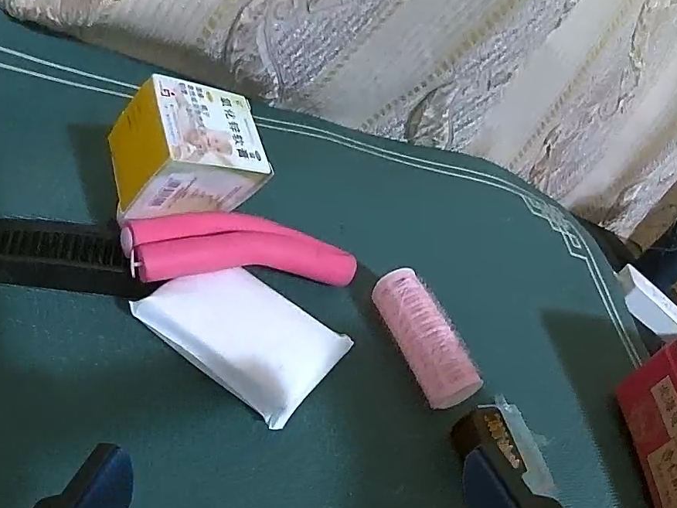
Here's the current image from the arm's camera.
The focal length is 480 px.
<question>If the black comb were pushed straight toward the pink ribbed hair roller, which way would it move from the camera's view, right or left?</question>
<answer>right</answer>
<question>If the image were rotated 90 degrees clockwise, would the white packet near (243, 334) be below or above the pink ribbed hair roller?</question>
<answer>above</answer>
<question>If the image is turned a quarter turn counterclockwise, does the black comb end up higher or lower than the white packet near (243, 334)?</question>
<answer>lower</answer>
